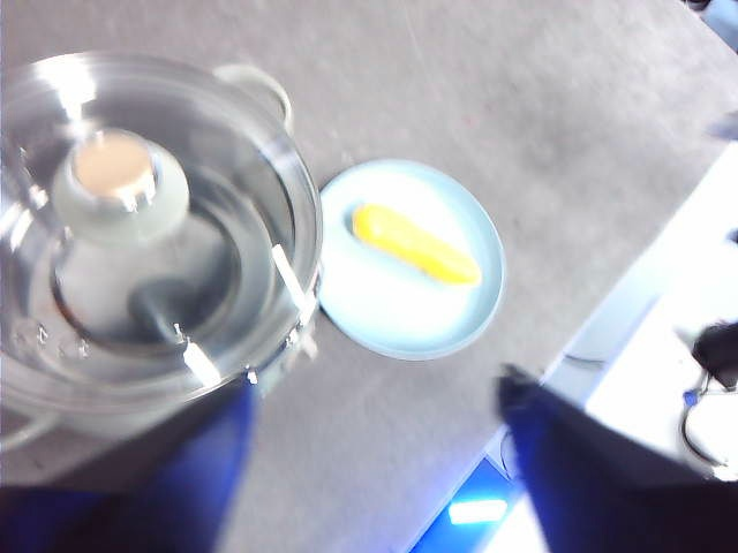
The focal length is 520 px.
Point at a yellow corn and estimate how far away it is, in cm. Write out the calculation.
Pixel: (415, 242)
Opposite edges: (353, 213), (480, 278)
Apparent span = sqrt((480 - 353)^2 + (278 - 213)^2) = 143 px
Actual span ≈ 13.8 cm
Distance = focal length * actual span / apparent span = 520 * 13.8 / 143 = 50.2 cm
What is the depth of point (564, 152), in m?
0.618
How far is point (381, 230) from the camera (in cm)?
48.4
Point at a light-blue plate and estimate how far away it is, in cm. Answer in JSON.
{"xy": [381, 310], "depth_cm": 48.8}
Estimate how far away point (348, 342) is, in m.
0.473
